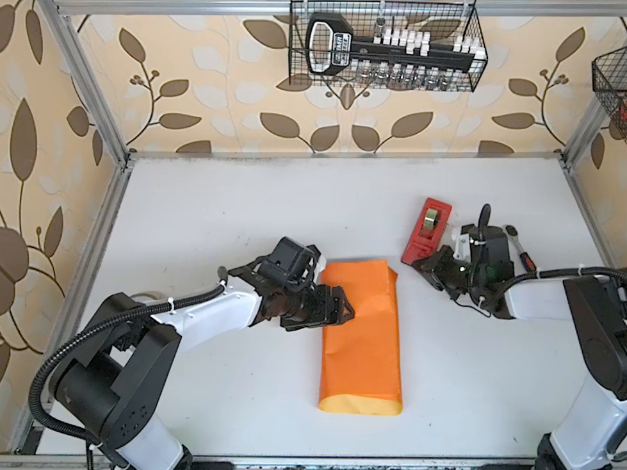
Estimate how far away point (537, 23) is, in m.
0.973
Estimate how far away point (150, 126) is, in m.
1.205
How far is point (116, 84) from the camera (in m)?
1.104
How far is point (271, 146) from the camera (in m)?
1.238
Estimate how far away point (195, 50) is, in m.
1.032
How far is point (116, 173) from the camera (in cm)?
126.4
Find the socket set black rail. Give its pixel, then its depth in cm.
(332, 48), 85.8 cm
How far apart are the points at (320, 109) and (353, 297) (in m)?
0.482
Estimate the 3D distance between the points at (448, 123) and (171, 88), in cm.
68.1
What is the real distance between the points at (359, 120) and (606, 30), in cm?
55.9
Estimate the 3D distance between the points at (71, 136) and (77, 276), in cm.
31.7
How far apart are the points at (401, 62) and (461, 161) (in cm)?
43.7
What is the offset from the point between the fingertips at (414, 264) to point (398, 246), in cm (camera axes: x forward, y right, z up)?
6.4, -2.1, 3.3
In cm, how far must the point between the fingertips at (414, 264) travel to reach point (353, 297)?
16.9
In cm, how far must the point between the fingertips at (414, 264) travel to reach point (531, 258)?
26.2
